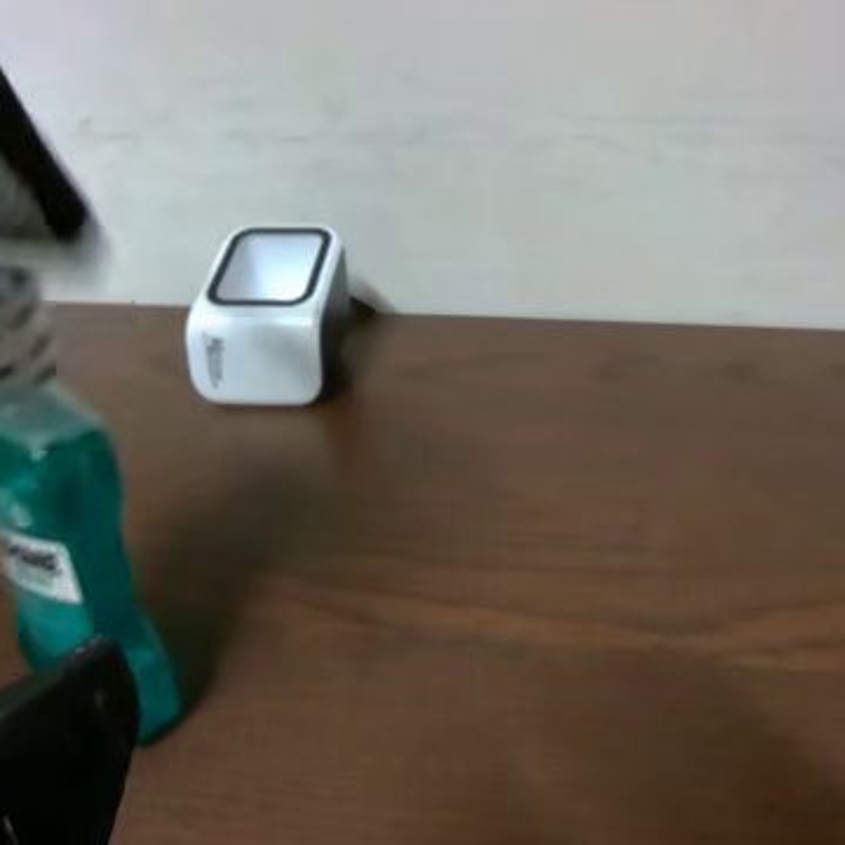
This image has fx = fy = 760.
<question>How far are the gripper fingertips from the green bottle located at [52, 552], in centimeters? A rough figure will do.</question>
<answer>20 centimeters</answer>
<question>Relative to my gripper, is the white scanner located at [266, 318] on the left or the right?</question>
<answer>left</answer>
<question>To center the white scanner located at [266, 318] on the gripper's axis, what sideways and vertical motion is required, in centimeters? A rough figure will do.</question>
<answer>15 centimeters left, 7 centimeters down</answer>
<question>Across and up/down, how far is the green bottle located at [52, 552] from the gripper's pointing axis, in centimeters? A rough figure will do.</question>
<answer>14 centimeters left, 6 centimeters down</answer>
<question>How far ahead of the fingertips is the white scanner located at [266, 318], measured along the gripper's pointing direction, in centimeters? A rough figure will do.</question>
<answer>38 centimeters</answer>
